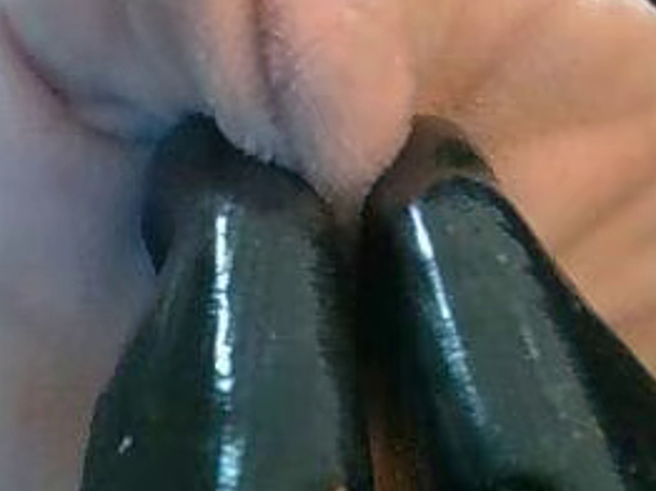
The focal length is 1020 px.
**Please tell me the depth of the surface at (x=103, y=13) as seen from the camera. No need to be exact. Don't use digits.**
Nine centimetres.

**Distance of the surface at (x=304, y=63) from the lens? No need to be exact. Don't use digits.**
Eight centimetres.

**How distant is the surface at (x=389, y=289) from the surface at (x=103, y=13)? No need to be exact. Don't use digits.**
Four centimetres.

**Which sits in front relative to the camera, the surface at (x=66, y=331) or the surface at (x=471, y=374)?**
The surface at (x=471, y=374).

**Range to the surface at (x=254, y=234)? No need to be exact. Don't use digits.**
Seven centimetres.

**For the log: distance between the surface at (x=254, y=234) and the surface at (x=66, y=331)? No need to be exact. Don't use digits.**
Four centimetres.

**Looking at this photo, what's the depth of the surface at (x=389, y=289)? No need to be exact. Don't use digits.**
Seven centimetres.

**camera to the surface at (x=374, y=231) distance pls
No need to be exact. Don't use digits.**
Eight centimetres.

